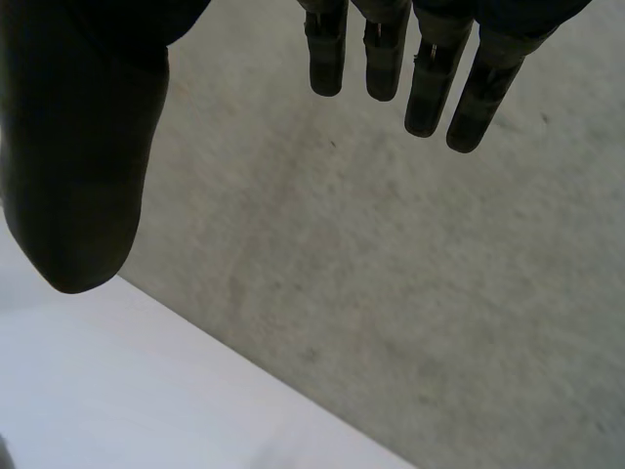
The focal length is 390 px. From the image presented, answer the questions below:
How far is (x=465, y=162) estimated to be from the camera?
62.1cm

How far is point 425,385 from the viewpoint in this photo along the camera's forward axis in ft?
2.087

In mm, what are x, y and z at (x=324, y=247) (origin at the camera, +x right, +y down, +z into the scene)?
(28, 29, 683)

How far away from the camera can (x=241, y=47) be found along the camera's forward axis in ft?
2.383

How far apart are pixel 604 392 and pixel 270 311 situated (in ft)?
1.772

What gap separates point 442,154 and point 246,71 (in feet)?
1.285

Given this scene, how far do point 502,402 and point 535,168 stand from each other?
0.371 metres

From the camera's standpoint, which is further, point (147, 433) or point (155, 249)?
point (155, 249)

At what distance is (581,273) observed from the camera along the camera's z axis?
57.7cm

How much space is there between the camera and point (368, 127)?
0.662 metres

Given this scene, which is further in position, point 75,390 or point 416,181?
point 416,181

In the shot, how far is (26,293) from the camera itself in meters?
0.589

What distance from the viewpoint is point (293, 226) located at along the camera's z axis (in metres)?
0.698

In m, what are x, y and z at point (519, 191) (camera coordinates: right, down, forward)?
(0.329, -0.062, 0.600)

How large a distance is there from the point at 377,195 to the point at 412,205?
0.061 metres

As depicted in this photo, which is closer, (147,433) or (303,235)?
(147,433)

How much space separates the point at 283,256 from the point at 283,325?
0.415 ft

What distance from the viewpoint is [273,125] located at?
2.325 feet

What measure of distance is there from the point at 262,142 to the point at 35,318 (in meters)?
0.453

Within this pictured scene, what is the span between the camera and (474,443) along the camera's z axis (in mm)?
615

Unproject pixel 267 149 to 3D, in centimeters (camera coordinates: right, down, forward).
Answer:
(-7.7, -15.0, 71.2)
